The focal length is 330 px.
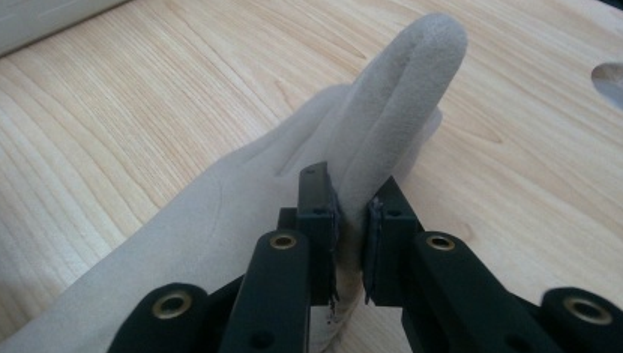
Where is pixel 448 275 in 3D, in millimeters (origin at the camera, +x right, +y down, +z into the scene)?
(26, 19, 61)

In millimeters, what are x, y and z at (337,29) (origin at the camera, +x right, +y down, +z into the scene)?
(18, -104, 231)

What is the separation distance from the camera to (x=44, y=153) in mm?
169

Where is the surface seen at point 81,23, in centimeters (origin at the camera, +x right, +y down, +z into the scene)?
(-15.8, -10.5, 22.2)

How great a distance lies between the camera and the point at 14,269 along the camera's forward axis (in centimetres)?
14.0

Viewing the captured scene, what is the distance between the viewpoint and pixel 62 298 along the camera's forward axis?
12.0 cm

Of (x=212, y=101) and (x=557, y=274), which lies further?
(x=212, y=101)

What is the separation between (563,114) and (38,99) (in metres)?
0.313

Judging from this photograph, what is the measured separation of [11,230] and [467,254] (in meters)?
0.188

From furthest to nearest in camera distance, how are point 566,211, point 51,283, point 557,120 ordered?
point 557,120 → point 566,211 → point 51,283

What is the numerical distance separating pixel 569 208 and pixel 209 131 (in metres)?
0.193

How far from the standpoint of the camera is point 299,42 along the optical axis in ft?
0.727

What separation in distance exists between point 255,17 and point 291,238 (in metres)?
0.209

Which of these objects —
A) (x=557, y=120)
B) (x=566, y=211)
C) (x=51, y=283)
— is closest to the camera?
(x=51, y=283)

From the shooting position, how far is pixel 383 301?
0.081 meters

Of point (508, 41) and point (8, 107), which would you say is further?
point (508, 41)

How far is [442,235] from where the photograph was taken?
7.4 centimetres

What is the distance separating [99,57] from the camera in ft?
0.678

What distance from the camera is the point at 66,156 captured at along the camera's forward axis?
0.169 meters

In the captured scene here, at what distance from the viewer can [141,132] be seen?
179 mm

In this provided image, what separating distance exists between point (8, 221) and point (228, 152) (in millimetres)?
105

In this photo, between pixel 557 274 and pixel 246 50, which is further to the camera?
pixel 246 50

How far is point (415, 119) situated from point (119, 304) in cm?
11.7
